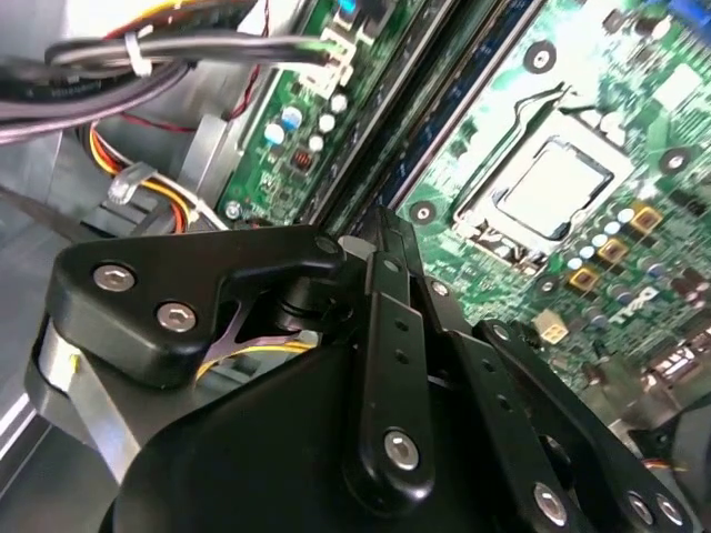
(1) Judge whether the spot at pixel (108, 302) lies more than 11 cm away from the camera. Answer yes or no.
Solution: no
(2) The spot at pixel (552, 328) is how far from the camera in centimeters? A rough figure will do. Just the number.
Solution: 22
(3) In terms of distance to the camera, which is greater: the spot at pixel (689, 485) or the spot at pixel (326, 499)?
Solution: spot at pixel (689, 485)
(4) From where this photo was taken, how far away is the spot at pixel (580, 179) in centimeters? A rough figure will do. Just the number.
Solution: 18
